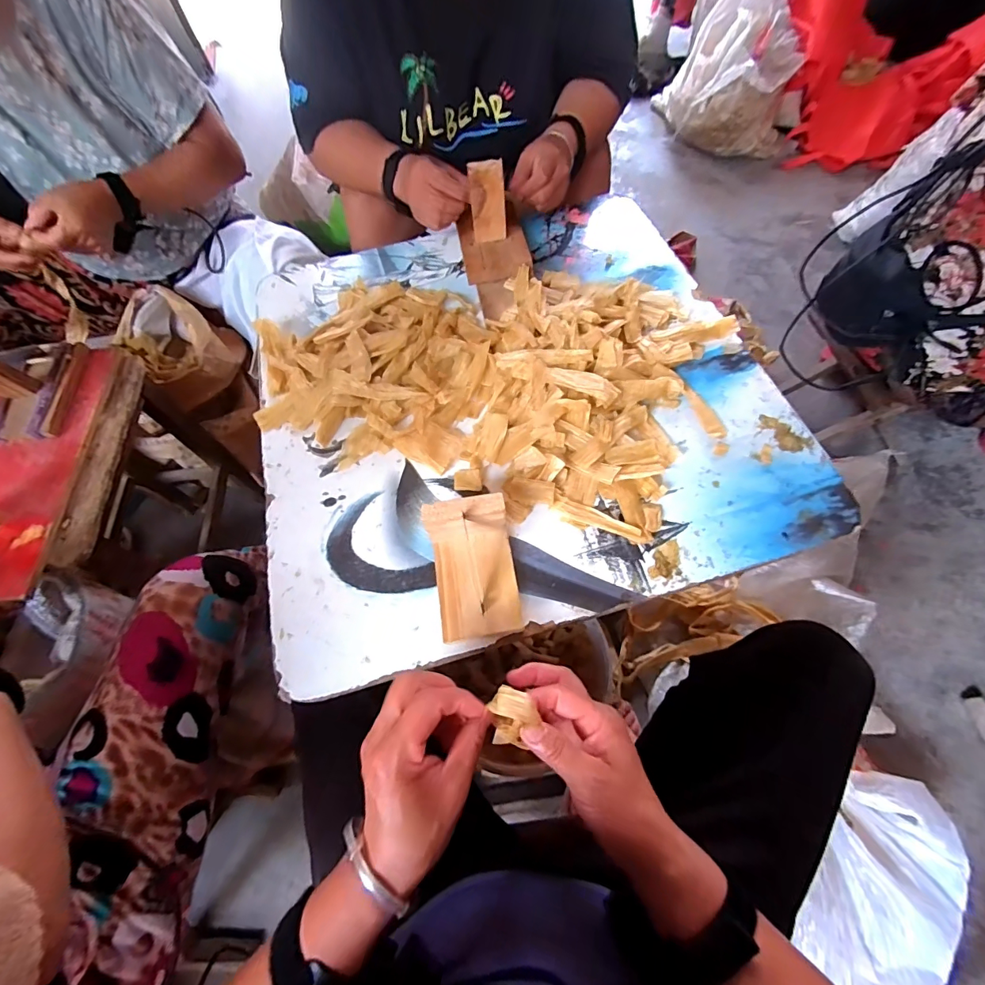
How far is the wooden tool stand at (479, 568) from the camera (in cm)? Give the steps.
Opposite edges: (460, 497), (485, 638)
Physical size: about 12.9 cm
Size in pixels = sqrt((485 - 460)^2 + (638 - 497)^2) = 143 px
Focal length: about 450 px
Distance from the camera = focal length * physical size / size in pixels = 450 * 12.9 / 143 = 40.6 cm
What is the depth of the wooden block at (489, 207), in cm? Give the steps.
Opposite edges: (484, 161), (490, 242)
Physical size: about 10.3 cm
Size in pixels = sqrt((490 - 484)^2 + (242 - 161)^2) = 81 px
Distance from the camera = focal length * physical size / size in pixels = 450 * 10.3 / 81 = 57.2 cm
